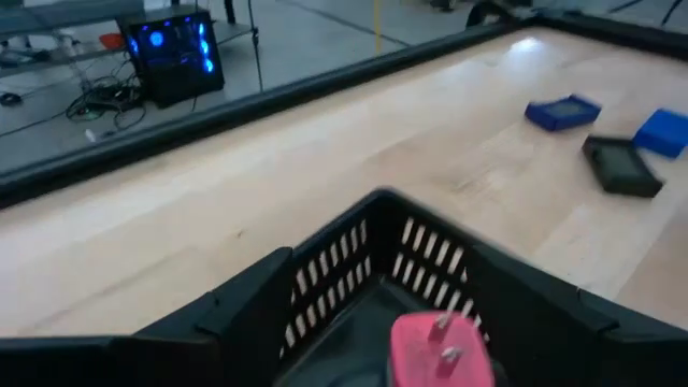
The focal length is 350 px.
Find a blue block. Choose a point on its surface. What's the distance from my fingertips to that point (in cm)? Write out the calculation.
Where the fingertips would meet: at (379, 258), depth ≈ 11.0 cm
Blue block: at (572, 112), depth ≈ 32.9 cm
Ahead = object depth − fingertip depth = 32.9 − 11.0 = 21.9 cm
Right of the fingertips ≈ 20.5 cm
Down from the fingertips ≈ -10.0 cm
Total distance = √(ahead² + right² + down²) = √(21.9² + 20.5² + (-10.0)²) = 31.6 cm
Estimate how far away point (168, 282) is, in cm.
20.2
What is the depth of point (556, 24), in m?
0.57
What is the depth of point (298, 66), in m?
2.65
